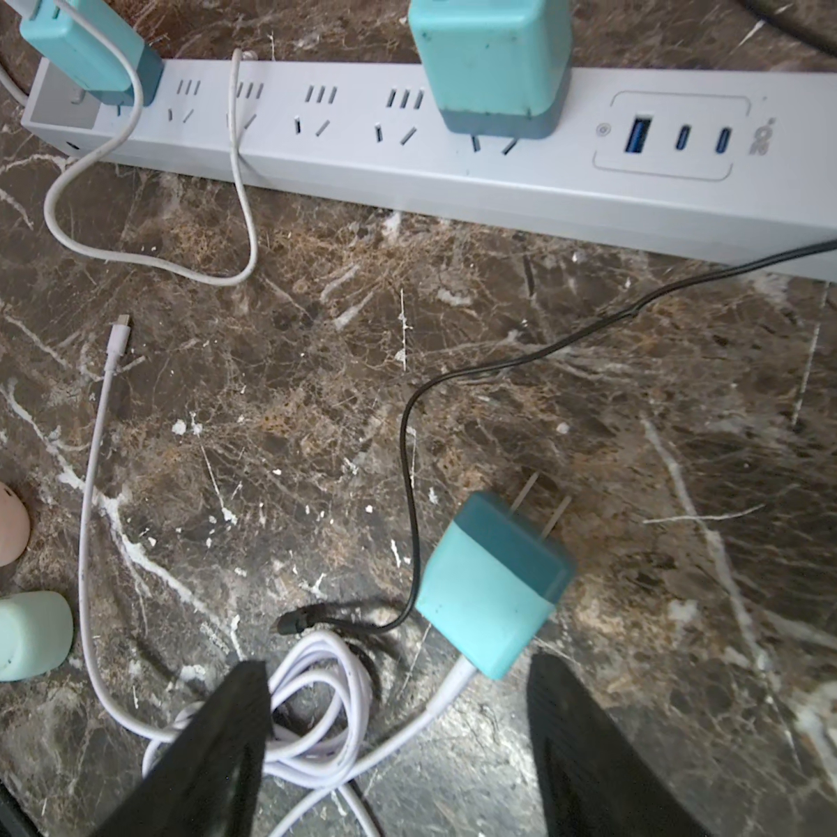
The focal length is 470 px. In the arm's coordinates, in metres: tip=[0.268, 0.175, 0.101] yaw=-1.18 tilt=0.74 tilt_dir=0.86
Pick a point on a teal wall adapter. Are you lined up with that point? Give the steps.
Teal wall adapter: pixel (493, 588)
Going straight down, the gripper lands at: (474, 616)
Error right in the picture ≈ 0.007 m
Error up in the picture ≈ 0.009 m
Picture right, in the arm's axes = (cos(yaw), sin(yaw)) = (cos(-1.18), sin(-1.18)) = (0.381, -0.925)
Picture up, in the arm's axes = (-sin(yaw), cos(yaw)) = (0.925, 0.381)
Move = error right * picture right + error up * picture up = 0.007 * (0.381, -0.925) + 0.009 * (0.925, 0.381) = (0.011, -0.003) m
Goal = tip + move = (0.268, 0.175) + (0.011, -0.003) = (0.279, 0.172) m
Distance to move = sqrt(0.011^2 + (-0.003)^2) = 0.011 m
Lined up (within 0.02 m)? 0.011 < 0.02, so yes
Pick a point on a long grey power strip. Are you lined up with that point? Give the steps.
Long grey power strip: pixel (455, 159)
Going straight down, the gripper lands at: (474, 616)
Error right in the picture ≈ -0.002 m
Error up in the picture ≈ 0.152 m
Picture right, in the arm's axes = (cos(yaw), sin(yaw)) = (cos(-1.18), sin(-1.18)) = (0.381, -0.925)
Picture up, in the arm's axes = (-sin(yaw), cos(yaw)) = (0.925, 0.381)
Move = error right * picture right + error up * picture up = -0.002 * (0.381, -0.925) + 0.152 * (0.925, 0.381) = (0.140, 0.060) m
Goal = tip + move = (0.268, 0.175) + (0.140, 0.060) = (0.408, 0.235) m
Distance to move = sqrt(0.140^2 + 0.060^2) = 0.152 m
Lined up (within 0.02 m)? 0.152 >= 0.02, so no
